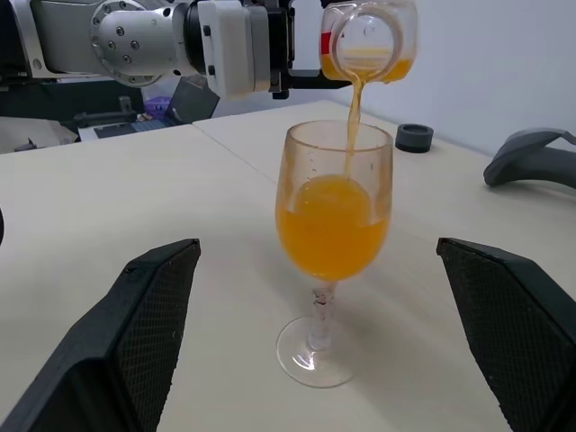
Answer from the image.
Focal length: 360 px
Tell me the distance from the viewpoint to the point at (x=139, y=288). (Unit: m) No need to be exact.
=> Roughly 0.07 m from the viewpoint.
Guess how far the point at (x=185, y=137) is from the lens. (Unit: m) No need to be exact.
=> It's 0.67 m away.
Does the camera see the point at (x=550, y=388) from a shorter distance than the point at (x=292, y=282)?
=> yes
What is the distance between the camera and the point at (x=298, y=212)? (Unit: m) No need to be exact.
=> Maybe 0.20 m.
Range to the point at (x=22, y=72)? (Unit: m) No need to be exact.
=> 0.24 m from the camera.
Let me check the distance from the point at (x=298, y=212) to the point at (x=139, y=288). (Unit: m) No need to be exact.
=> Estimated: 0.13 m.
